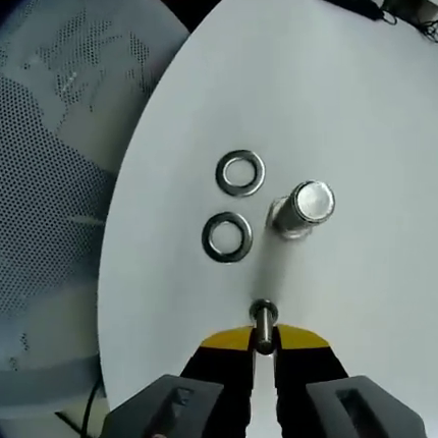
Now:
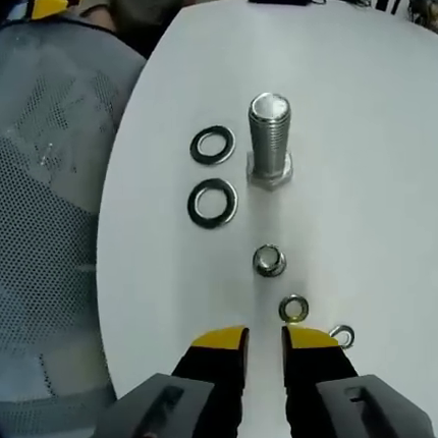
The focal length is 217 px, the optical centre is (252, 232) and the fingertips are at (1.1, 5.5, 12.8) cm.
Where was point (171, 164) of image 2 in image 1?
[193, 180]
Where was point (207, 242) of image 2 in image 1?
[213, 274]
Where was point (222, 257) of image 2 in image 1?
[224, 291]
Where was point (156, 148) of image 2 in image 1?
[180, 154]
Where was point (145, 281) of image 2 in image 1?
[147, 289]
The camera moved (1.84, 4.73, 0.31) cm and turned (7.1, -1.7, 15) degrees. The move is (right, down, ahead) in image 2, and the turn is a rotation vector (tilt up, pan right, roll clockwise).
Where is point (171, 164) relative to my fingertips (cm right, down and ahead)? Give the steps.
In image 1: (193, 180)
Lens distortion: too large to triangulate
Depth ≈ 15.9 cm
Right of the camera ≈ -6.5 cm
Down from the camera ≈ -5.5 cm
Offset = (right, down, depth) − fingertips = (-6.5, -5.5, 15.9) − (1.1, 5.5, 12.8) = (-7.6, -11.0, 3.1) cm
Between the fingers? no
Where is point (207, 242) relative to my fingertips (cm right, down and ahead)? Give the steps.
In image 1: (213, 274)
Lens distortion: small
Corrected for the turn = (213, 274) rotated by (-7.1, 1.7, -15) degrees = (234, 310)
Parallax in y = 310 − 242 = 68 px
Pixels from centre = 310 − 232 = 78 px
Depth = (focal length × move down − pixels from centre × move ahead) ÷ parallax = (217 × 4.73 − 78 × 0.31) ÷ 68 = (1026.41 − 24.18) ÷ 68 = 1002.23 ÷ 68 = 14.7 cm
Right of the camera = (x − centre x) × depth ÷ focal length = (207 − 252) × 14.7 ÷ 217 = -3.0 cm
Down from the camera = (y − centre y) × depth ÷ focal length = (242 − 232) × 14.7 ÷ 217 = 0.7 cm
Offset = (right, down, depth) − fingertips = (-3.0, 0.7, 14.7) − (1.1, 5.5, 12.8) = (-4.1, -4.8, 1.9) cm
Between the fingers? no
